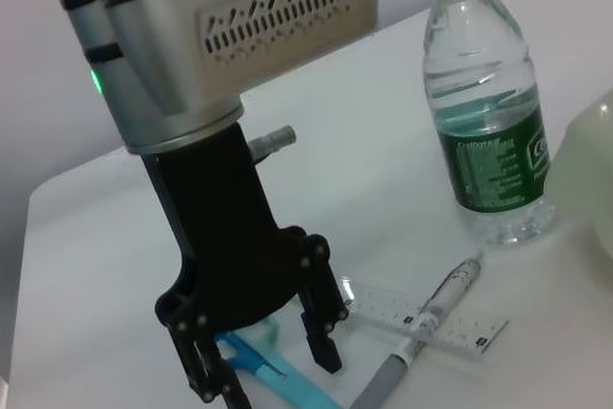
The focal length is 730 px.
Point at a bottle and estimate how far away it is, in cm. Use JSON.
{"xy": [482, 102], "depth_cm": 40.1}
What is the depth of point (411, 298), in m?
0.43
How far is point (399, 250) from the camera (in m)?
0.48
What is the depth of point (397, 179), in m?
0.56
